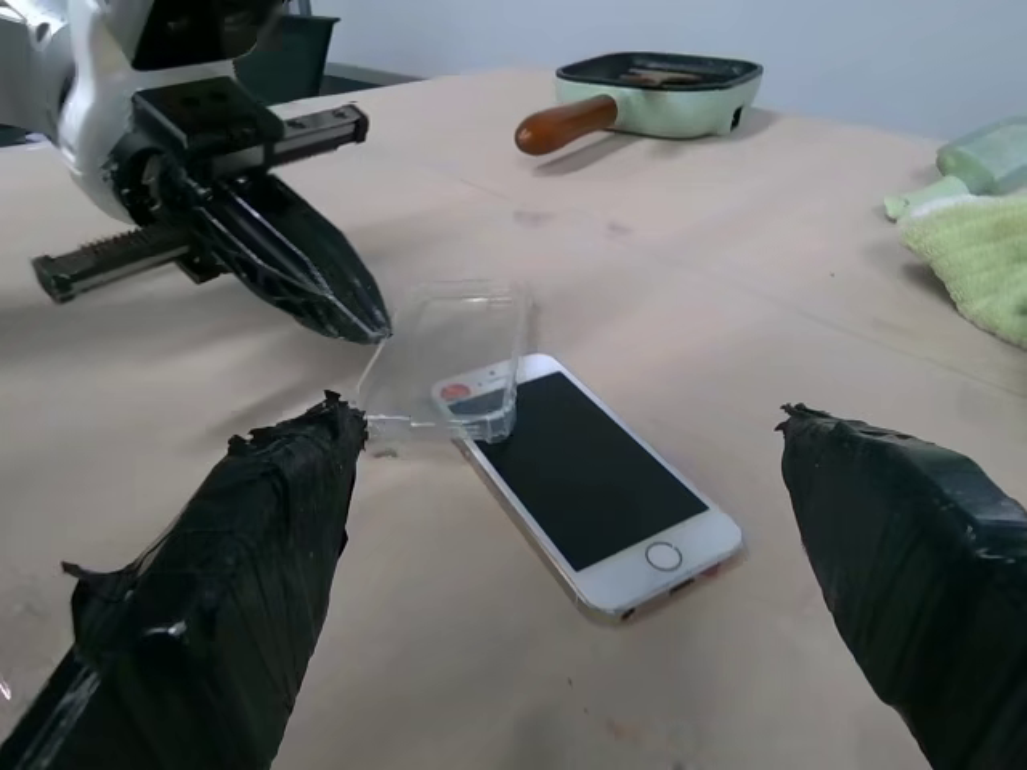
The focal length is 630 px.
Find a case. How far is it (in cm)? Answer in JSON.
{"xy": [454, 328], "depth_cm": 28.0}
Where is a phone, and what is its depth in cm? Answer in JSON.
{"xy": [621, 528], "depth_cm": 18.4}
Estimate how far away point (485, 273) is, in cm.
32.3
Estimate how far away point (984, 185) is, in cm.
37.9
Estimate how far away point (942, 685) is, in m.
0.063
